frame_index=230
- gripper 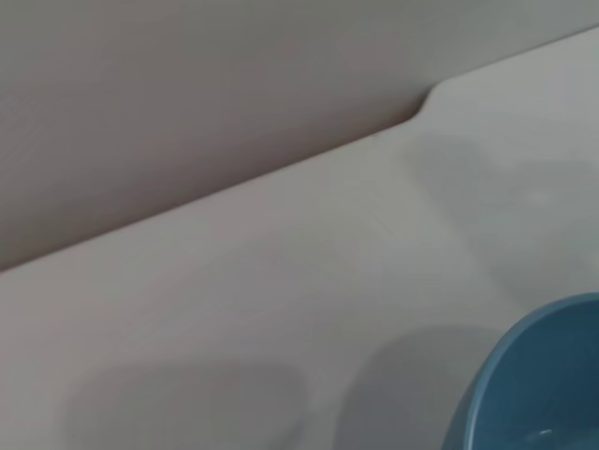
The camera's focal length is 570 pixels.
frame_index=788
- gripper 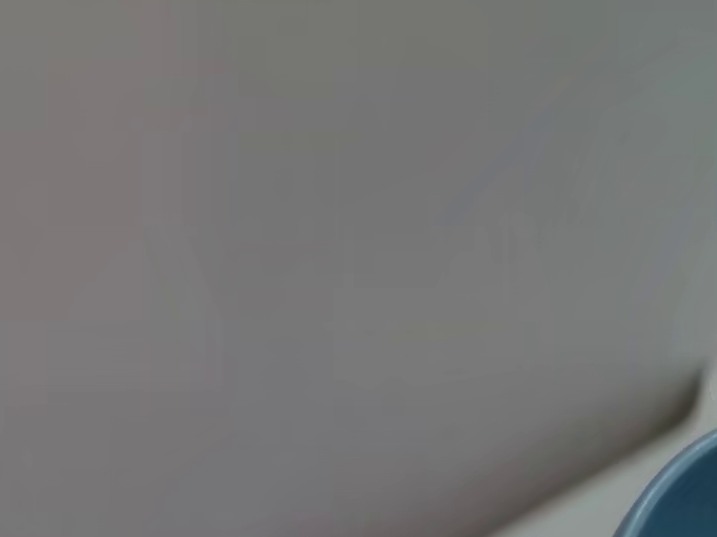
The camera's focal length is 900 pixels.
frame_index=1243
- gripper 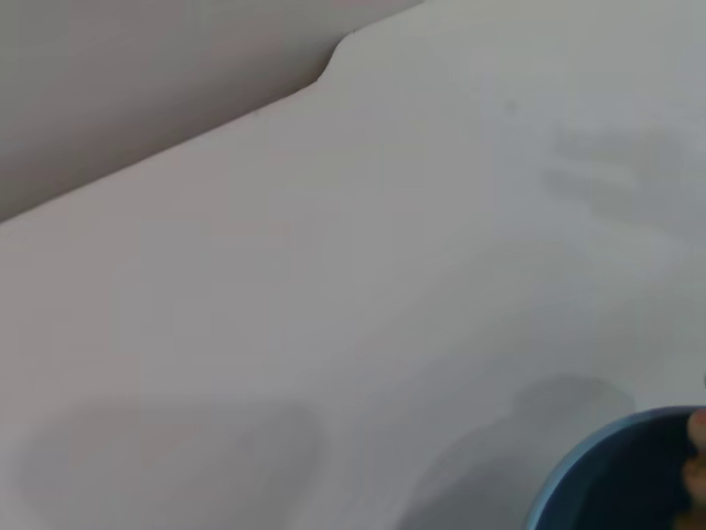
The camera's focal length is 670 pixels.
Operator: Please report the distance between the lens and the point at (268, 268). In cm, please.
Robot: 30.1 cm
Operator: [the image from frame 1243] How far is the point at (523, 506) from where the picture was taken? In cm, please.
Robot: 25.5 cm
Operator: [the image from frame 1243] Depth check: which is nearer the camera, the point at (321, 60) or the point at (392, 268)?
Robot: the point at (392, 268)
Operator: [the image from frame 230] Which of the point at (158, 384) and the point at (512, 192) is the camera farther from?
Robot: the point at (512, 192)
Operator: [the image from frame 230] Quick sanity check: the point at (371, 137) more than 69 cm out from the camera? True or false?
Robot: false
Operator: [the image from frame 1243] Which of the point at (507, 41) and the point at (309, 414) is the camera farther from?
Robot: the point at (507, 41)
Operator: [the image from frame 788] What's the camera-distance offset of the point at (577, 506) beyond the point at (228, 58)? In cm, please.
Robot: 14.6 cm
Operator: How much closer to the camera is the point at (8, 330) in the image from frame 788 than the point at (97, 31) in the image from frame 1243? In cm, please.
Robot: 5.9 cm
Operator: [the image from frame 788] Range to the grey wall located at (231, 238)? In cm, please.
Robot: 25.0 cm
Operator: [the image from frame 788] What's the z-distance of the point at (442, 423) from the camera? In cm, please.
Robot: 35.3 cm
